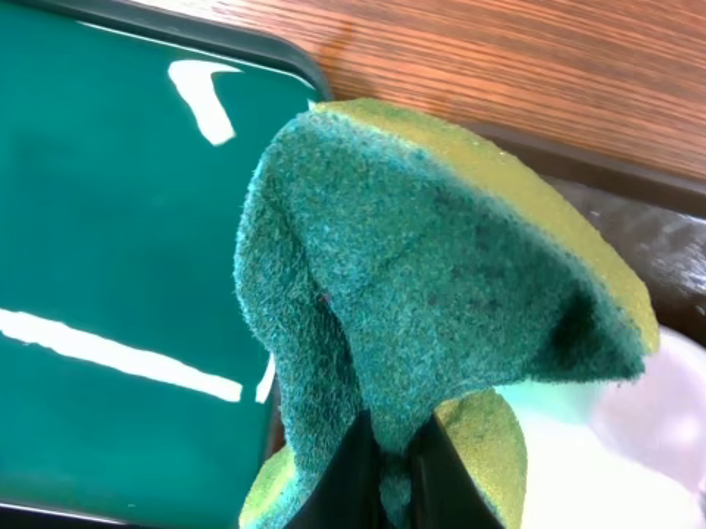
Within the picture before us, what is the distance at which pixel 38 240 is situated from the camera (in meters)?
0.234

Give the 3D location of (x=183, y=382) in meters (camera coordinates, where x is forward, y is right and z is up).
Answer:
(0.250, -0.085, -0.060)

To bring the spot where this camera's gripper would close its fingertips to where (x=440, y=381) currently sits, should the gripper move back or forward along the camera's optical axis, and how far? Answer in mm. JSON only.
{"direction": "back", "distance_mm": 18}

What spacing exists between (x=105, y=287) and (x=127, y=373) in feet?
0.152

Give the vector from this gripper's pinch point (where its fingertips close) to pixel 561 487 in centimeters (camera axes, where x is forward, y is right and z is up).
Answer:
(15.2, 10.4, -8.7)

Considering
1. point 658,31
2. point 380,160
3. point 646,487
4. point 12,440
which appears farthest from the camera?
point 12,440

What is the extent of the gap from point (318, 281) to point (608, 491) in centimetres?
24.7

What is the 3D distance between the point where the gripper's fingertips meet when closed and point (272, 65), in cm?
16.5

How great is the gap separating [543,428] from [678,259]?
107 millimetres

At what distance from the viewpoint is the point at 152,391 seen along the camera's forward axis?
0.830ft

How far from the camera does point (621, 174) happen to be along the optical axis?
0.197 m

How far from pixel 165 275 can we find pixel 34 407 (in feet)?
0.345

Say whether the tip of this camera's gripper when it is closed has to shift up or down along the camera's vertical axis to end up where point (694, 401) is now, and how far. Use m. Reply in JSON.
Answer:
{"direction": "down", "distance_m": 0.035}

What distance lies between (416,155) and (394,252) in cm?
1.5

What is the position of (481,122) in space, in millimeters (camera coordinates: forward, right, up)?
(206, 57, 63)

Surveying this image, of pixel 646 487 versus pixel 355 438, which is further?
pixel 646 487

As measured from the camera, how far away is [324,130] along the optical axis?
2.97 inches

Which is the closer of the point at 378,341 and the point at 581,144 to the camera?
the point at 378,341

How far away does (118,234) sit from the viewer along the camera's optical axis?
9.07 inches

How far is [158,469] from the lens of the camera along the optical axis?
26.6cm

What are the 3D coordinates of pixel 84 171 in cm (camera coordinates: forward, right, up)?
(22.3, -11.8, 4.1)

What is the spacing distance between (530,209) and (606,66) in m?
0.164

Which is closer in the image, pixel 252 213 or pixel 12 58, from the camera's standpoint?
pixel 252 213

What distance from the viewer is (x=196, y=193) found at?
222mm

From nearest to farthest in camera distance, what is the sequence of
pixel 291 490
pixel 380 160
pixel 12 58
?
pixel 380 160 → pixel 291 490 → pixel 12 58

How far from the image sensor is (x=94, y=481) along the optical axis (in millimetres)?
271

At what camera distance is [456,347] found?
0.076 m
